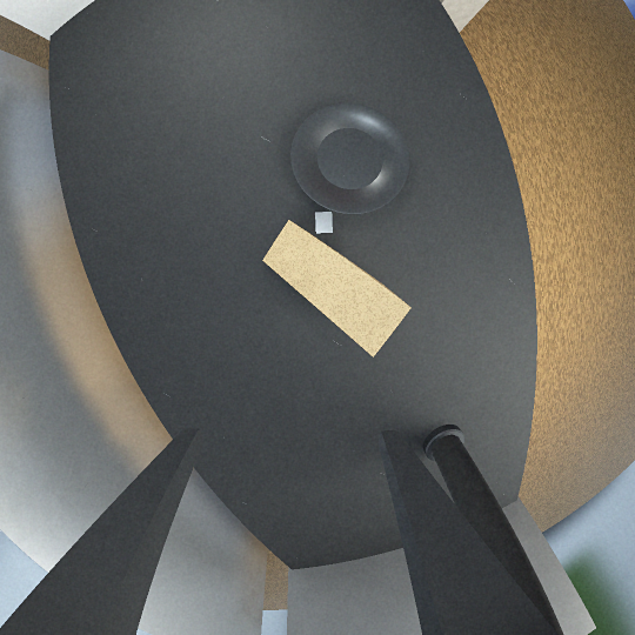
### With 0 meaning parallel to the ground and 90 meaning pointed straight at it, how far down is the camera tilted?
72°

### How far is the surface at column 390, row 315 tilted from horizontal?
37°

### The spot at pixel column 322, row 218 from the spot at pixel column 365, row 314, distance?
14.6 cm

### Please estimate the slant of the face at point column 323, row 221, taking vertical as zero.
90°

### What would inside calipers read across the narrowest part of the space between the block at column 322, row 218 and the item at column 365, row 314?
0.5 cm

